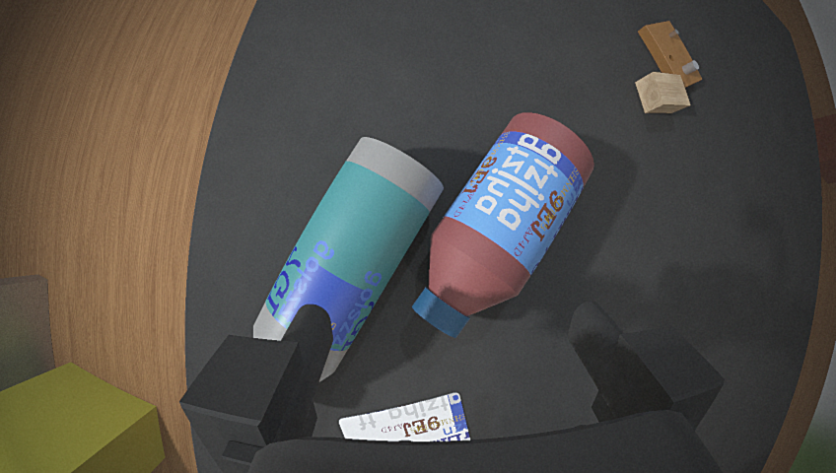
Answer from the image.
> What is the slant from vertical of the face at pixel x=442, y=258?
~29°
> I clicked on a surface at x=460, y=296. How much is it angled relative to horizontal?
~34°
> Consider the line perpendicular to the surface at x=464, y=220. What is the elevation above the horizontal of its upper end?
~41°
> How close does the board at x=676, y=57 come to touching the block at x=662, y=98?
~8 millimetres
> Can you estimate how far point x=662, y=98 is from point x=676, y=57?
~79 millimetres
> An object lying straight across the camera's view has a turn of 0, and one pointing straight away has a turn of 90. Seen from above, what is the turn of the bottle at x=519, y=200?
~55°
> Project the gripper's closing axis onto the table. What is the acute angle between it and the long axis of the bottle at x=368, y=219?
~59°
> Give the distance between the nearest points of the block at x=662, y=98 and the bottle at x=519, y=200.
~116 millimetres
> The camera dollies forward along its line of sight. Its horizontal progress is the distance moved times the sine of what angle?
~5°
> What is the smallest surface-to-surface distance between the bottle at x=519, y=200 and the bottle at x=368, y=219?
~7 millimetres
